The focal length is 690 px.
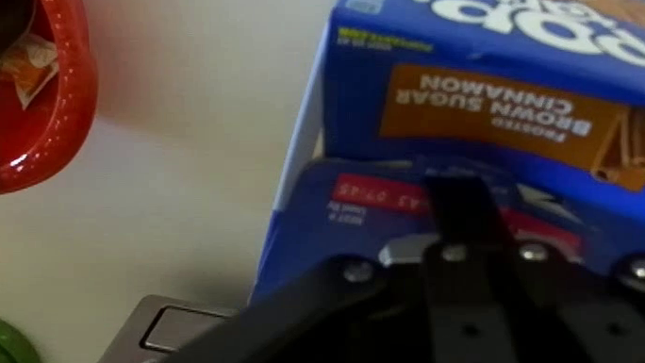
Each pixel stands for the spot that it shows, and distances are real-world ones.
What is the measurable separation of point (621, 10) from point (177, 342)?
23.4 cm

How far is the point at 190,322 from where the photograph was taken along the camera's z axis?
33.2 cm

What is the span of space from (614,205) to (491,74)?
4.3 cm

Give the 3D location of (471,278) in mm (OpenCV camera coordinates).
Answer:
(25, 16, 118)

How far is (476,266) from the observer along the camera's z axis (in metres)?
0.12

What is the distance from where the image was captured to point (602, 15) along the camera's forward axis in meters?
0.17

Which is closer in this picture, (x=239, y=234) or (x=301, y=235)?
(x=301, y=235)

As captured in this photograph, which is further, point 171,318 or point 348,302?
point 171,318

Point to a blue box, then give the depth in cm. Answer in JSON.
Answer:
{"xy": [529, 79], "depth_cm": 13.9}

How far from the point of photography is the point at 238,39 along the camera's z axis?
294 millimetres

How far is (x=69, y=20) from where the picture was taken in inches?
9.96

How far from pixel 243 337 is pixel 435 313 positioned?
2.8cm

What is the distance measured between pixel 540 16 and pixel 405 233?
0.06m

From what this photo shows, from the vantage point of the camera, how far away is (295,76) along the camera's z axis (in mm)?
298

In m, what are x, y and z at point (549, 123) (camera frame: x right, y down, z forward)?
(0.048, -0.012, 0.145)

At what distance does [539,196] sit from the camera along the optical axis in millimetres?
157

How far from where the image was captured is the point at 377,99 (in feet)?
0.49

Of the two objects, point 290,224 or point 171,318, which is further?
point 171,318
